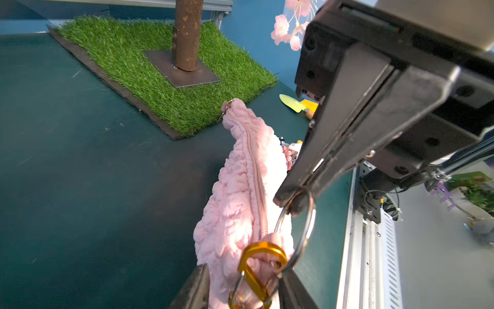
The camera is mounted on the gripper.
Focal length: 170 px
gap fingertips the gold carabiner at column 263, row 247 - 13 mm.
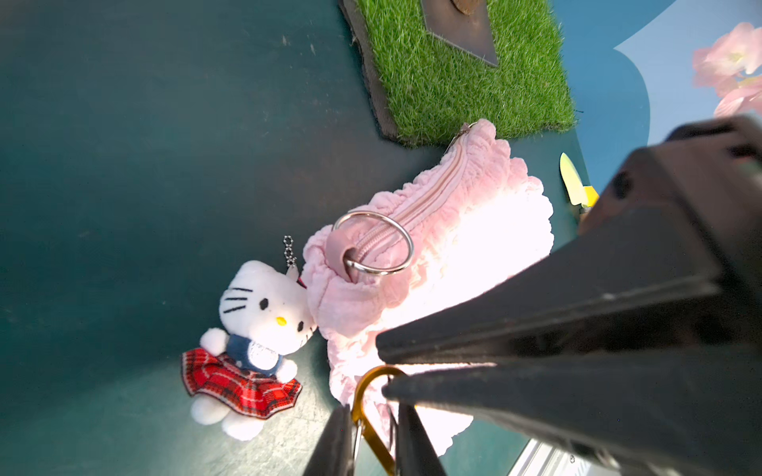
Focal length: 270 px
gap fingertips the pink puffy bag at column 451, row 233 - 120 mm.
